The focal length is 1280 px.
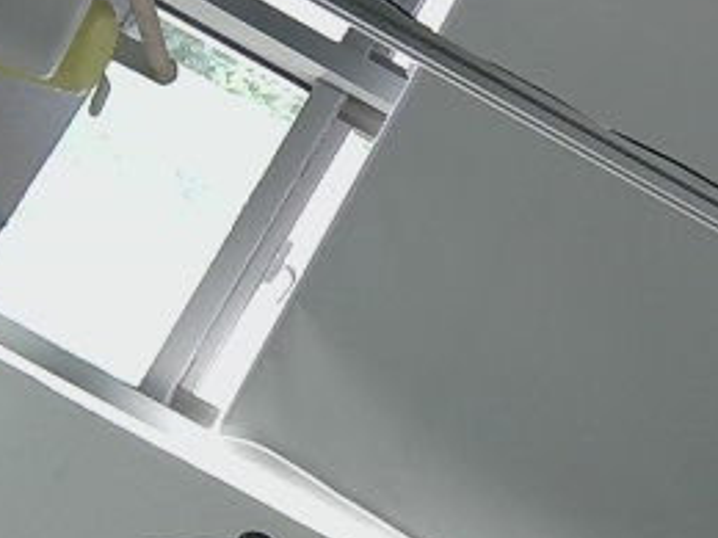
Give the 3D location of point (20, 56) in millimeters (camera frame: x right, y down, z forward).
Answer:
(-175, -110, 684)

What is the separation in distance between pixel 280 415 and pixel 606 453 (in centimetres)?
65.6

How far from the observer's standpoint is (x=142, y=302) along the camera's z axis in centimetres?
275.6

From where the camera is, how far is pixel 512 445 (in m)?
2.537

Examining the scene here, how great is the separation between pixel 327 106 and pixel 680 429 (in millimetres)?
1026

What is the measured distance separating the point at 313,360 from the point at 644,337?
0.674 meters

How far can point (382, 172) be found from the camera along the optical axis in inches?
104.03

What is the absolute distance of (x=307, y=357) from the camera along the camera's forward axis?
8.386ft

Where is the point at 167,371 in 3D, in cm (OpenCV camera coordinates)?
(-39.7, 21.3, 268.0)

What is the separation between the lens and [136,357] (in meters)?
2.737

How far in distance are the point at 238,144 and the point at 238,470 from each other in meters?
0.757

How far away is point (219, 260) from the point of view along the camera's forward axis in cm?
273.6

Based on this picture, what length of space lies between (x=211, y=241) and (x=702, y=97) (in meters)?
1.100

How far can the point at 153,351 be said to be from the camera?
2.734 m

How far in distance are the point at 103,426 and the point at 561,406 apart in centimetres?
89.6

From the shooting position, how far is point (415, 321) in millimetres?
2577

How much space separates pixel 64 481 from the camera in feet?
7.876

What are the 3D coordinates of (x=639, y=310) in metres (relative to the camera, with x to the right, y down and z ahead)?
(0.572, 0.084, 2.596)
